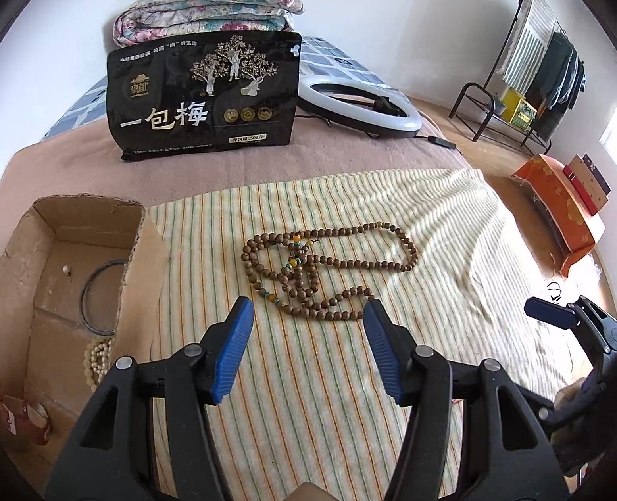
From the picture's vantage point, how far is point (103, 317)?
0.14 metres

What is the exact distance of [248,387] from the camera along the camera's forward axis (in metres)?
0.14

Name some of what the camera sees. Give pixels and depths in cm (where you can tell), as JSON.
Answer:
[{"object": "black ring", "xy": [92, 296]}, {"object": "clothes rack", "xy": [535, 78]}, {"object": "cardboard box", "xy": [141, 245], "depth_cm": 12.4}, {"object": "black snack bag", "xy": [206, 98], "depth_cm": 22.1}, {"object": "red strap", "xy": [24, 419]}, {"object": "ring light", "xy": [361, 106]}]

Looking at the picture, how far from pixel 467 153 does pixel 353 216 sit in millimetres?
1410

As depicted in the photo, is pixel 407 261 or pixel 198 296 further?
pixel 407 261

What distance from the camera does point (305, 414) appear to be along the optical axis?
14.2 centimetres

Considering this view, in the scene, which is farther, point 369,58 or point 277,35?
point 369,58

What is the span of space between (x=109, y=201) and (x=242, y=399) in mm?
169

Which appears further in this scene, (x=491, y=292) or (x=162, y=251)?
(x=491, y=292)

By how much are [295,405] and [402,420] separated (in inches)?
3.40

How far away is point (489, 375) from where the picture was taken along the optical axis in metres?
0.06

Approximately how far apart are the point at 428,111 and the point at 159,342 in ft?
6.30

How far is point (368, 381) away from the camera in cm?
16.1

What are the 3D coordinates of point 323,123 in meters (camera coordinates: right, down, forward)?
(0.025, -0.199, 0.346)

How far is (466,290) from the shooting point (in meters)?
0.22

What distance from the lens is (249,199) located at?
230 mm

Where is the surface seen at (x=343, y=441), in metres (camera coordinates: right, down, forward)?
(0.025, 0.137, 0.134)

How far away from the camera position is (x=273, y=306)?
0.595 ft
